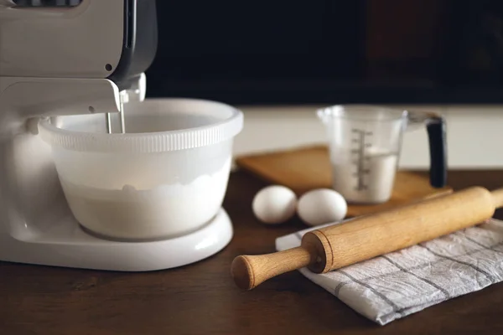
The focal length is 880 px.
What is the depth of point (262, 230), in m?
1.03
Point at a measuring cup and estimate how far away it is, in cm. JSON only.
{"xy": [377, 148], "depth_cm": 113.3}
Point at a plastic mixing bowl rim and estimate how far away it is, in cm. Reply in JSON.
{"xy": [146, 138], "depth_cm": 87.5}
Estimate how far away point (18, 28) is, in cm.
90.7
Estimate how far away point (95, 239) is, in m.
0.94
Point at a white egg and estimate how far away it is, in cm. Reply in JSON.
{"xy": [321, 207], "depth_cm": 102.7}
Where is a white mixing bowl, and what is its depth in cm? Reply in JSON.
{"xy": [146, 166], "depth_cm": 89.5}
